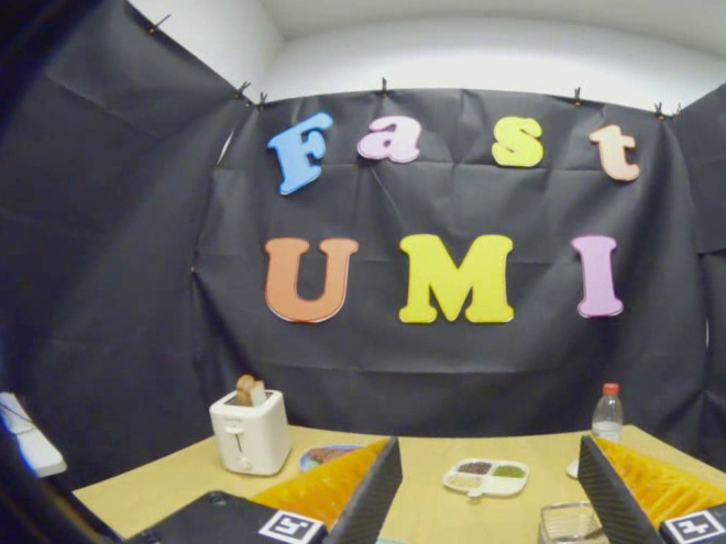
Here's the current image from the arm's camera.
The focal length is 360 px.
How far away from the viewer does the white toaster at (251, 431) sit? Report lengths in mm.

~572 millimetres

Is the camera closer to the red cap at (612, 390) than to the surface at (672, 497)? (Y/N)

N

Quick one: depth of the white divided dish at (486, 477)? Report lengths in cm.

~52.8 centimetres

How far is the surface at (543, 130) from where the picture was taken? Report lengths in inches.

~42.8 inches

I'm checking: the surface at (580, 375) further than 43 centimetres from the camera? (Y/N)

Y

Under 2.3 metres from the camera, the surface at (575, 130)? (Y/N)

Y

